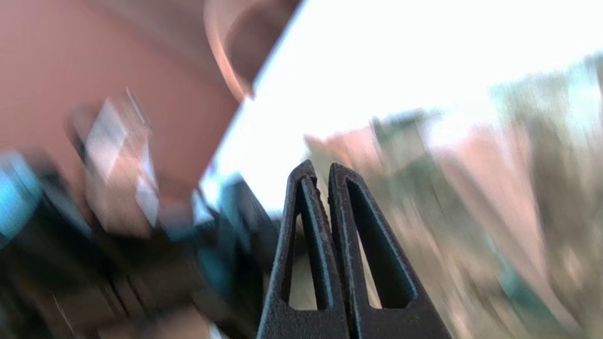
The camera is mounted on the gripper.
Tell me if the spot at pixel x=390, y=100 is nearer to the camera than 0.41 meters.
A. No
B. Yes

A. No

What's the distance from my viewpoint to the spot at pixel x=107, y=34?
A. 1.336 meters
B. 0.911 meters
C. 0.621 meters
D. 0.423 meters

A. 1.336 meters

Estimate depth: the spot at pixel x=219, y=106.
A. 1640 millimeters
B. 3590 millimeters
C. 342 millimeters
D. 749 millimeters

A. 1640 millimeters

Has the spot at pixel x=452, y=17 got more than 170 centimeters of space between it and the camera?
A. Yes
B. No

B. No

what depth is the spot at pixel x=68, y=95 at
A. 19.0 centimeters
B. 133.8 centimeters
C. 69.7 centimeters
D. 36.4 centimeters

B. 133.8 centimeters

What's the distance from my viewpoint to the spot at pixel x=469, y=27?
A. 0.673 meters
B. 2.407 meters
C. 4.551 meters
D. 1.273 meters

A. 0.673 meters

